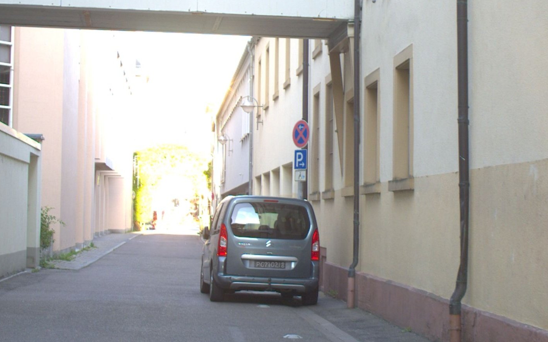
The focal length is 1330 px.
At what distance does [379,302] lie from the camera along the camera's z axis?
63.5ft

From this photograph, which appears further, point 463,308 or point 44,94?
point 44,94

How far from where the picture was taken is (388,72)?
1903 centimetres

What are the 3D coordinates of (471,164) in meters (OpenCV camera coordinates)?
(1.89, -0.07, 12.78)

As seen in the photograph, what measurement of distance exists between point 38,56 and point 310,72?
10.0 m

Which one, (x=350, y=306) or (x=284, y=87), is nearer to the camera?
(x=350, y=306)

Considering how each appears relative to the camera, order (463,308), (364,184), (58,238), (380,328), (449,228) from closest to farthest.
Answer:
(463,308) → (449,228) → (380,328) → (364,184) → (58,238)

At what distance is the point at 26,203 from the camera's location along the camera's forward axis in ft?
89.5

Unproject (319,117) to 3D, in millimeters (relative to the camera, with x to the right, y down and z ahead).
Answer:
(973, -1154, 28828)

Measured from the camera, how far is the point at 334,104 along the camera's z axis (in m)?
26.2

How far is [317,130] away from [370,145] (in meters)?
7.42

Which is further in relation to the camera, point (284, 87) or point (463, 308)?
point (284, 87)

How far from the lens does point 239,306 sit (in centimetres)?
2201

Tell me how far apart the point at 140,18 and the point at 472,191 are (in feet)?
30.9

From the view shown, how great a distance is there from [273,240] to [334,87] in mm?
5481

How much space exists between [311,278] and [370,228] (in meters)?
1.67

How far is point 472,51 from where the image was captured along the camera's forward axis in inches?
502

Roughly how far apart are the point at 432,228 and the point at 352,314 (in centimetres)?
550

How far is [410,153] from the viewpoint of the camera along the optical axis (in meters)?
17.2

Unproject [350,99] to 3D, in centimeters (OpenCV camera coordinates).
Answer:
(132, -122, 2289)

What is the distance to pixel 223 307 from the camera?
21453mm

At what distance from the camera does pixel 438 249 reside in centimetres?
1490

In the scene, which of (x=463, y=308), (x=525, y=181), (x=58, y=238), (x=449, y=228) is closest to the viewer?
(x=525, y=181)
